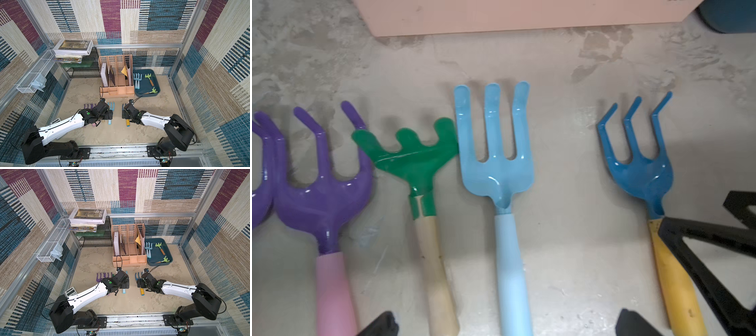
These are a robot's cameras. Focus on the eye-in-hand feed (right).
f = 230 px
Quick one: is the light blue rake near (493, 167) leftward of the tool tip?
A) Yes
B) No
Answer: A) Yes
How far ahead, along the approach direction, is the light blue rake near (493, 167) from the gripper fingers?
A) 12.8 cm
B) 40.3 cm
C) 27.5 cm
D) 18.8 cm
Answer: A) 12.8 cm
